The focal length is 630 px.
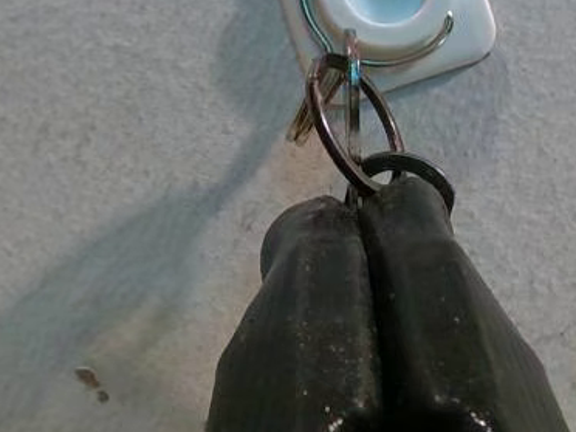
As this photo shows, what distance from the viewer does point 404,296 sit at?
0.068 metres

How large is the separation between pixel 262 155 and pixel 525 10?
7.1 centimetres

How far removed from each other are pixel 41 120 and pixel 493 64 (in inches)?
4.18

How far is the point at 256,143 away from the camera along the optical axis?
144 mm

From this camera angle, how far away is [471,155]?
14.2 cm

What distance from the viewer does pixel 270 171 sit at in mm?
146

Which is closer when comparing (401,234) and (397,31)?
(401,234)

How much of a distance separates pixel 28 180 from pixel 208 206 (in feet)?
0.140

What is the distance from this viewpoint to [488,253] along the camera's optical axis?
14.4cm

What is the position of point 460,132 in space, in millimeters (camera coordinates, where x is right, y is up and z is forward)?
(40, 19, 142)

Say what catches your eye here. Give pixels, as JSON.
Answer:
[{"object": "metal key ring", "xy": [342, 115]}, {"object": "brass key", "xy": [304, 120]}]

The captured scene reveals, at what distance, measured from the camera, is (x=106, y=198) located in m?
0.146

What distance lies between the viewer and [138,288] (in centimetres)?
14.9

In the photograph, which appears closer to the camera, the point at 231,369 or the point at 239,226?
the point at 231,369

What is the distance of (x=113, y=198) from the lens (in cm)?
14.6

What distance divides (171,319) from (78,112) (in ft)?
0.177

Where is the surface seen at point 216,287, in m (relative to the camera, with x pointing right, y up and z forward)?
(-0.018, -0.017, 0.150)

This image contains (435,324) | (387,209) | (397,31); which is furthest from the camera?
(397,31)
